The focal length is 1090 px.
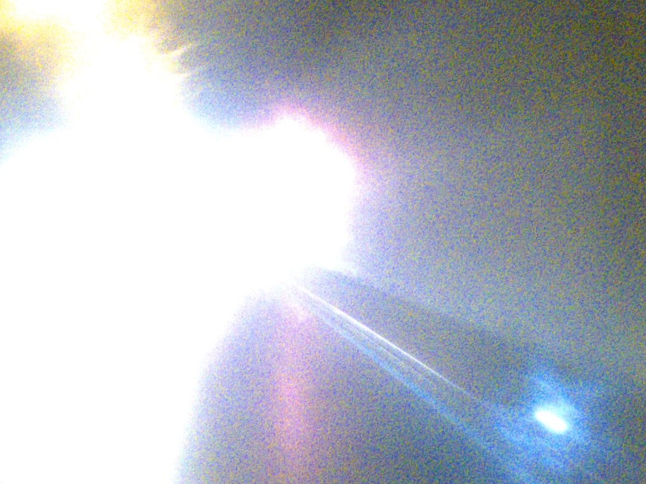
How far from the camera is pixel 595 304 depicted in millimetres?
10631

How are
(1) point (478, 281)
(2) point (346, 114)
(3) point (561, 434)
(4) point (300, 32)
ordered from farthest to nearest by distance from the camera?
(2) point (346, 114), (4) point (300, 32), (1) point (478, 281), (3) point (561, 434)

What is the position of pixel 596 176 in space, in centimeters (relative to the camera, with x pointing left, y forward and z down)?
(-256, 1055, -59)

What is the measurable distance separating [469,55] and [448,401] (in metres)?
6.39

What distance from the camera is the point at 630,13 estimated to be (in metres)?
9.67

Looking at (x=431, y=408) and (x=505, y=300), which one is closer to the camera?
(x=431, y=408)

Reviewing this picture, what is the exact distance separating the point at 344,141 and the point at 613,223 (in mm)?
17010

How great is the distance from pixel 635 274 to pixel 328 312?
832cm

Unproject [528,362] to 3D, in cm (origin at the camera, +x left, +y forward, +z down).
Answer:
(-192, 1052, 108)

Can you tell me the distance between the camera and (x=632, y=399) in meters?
8.77

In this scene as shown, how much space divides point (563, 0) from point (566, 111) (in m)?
1.19

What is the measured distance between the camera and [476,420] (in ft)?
28.0

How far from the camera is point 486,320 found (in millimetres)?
13964

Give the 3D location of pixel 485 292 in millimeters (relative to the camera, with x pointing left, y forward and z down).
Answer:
(-2048, 14103, 609)

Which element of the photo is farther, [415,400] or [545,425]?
[415,400]

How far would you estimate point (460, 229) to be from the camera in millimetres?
15922

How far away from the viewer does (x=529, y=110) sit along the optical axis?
12.7m

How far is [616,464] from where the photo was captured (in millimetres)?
6473

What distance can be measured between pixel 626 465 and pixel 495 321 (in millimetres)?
6970

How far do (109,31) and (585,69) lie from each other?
42.2 ft

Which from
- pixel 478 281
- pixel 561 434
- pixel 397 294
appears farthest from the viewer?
pixel 397 294

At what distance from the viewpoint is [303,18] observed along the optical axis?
2038cm

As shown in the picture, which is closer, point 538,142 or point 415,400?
point 415,400
